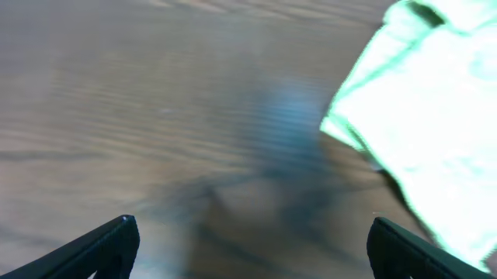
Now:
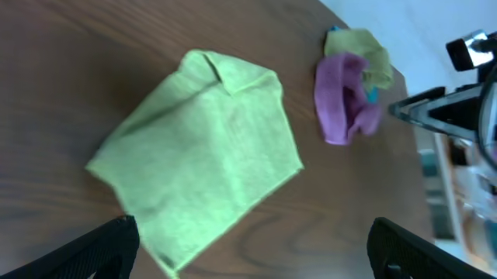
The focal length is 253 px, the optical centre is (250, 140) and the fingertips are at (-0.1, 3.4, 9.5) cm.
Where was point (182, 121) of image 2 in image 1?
[409, 70]
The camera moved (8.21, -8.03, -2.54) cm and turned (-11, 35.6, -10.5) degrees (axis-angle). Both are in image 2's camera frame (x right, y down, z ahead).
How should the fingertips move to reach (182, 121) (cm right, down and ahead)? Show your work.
Match in image 1: (409, 70)
Lens distortion: small
Without the rotation = (409, 70) rotated by (11, -35.6, 10.5) degrees = (251, 44)
Parallax in y = 44 - 121 = -77 px
Pixels from centre = 44 - 140 = -96 px
Depth = (focal length * move down - pixels from centre * move ahead) / parallax = (253 * (-8.03) - (-96) * (-2.54)) / (-77) = (-2031.59 - 243.84) / (-77) = -2275.43 / (-77) = 29.6 cm
Right of the camera = (x - centre x) * depth / focal length = (182 - 250) * 29.6 / 253 = -8.0 cm
Down from the camera = (y - centre y) * depth / focal length = (121 - 140) * 29.6 / 253 = -2.2 cm
Offset = (right, down, depth) - fingertips = (-8.0, -2.2, 29.6) - (-0.1, 3.4, 9.5) = (-7.9, -5.6, 20.1) cm
Would the fingertips close on that exact spot? no
